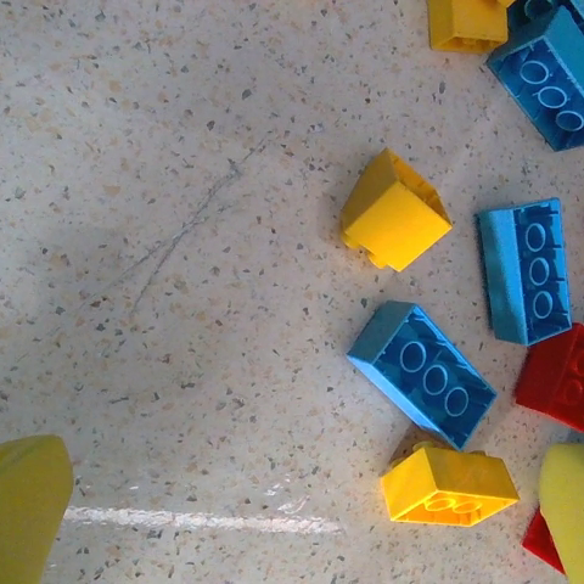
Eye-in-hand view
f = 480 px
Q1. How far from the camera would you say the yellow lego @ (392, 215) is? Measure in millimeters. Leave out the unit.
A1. 180

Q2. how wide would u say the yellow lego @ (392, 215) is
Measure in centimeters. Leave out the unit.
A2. 3.9

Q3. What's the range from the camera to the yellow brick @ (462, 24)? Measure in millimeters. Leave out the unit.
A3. 199

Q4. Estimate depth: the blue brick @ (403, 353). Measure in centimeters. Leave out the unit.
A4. 19.7

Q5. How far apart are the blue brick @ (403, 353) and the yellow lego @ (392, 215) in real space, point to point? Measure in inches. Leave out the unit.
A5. 2.3

